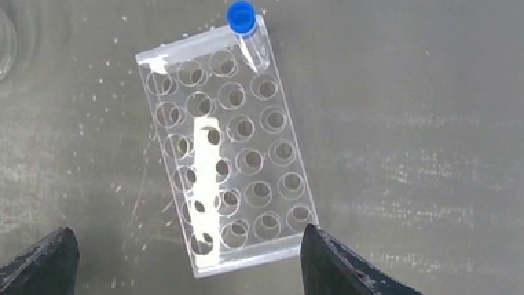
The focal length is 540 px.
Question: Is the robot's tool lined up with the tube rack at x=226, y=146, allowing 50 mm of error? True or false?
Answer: false

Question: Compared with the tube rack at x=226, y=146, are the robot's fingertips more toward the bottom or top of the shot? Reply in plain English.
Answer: The robot's fingertips are closer to the bottom edge than the tube rack at x=226, y=146.

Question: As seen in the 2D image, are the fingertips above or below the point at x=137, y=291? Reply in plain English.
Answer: The fingertips appear above the point at x=137, y=291 in the 2D image.

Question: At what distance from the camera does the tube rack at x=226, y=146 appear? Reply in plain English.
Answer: From the lens, the tube rack at x=226, y=146 is about 333 mm away.

